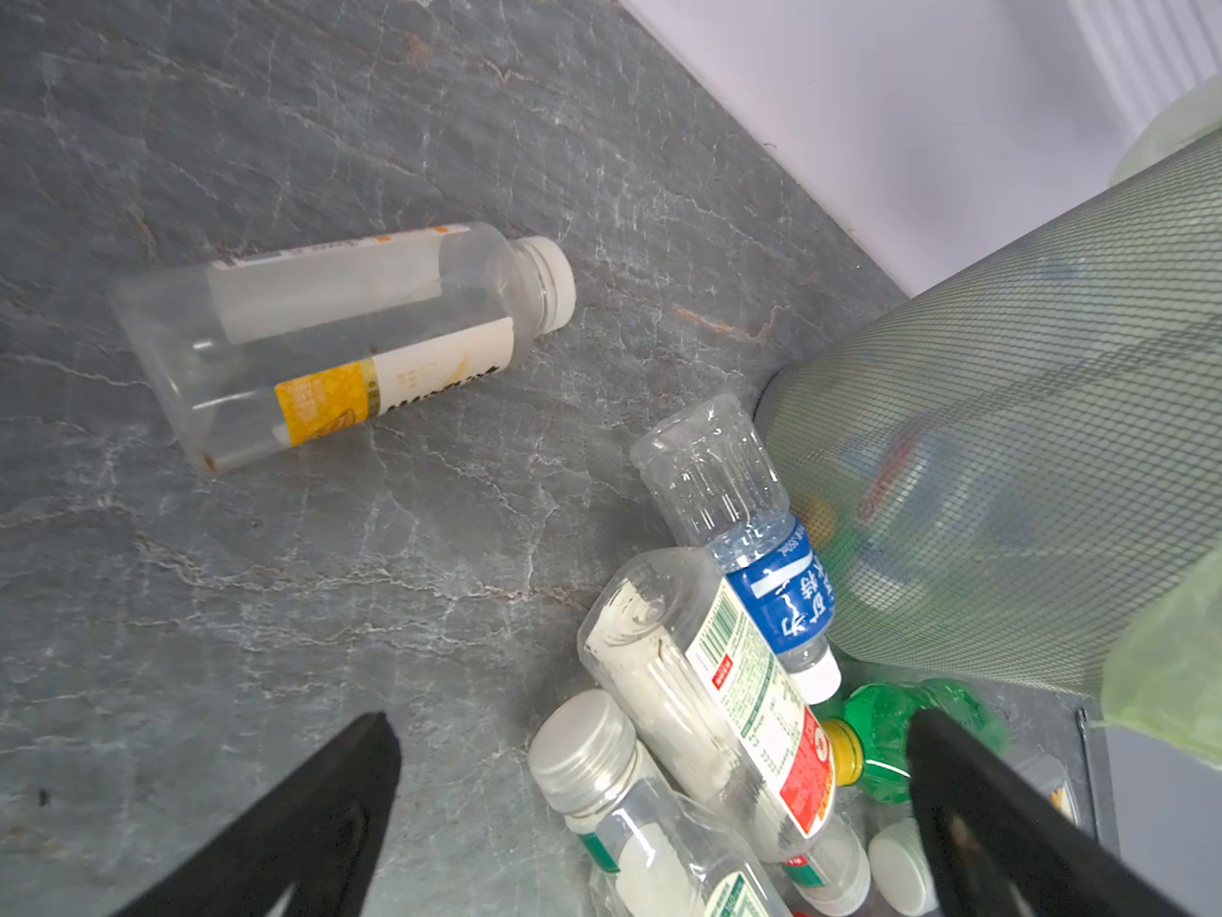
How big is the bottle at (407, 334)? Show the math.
Physical size ≈ 14.7 cm
Edges: (148, 378), (573, 306)
Apparent size = √((573 - 148)² + (378 - 306)²) = 431 px
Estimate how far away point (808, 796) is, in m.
0.227
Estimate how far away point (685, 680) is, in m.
0.195
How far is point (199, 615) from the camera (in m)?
0.172
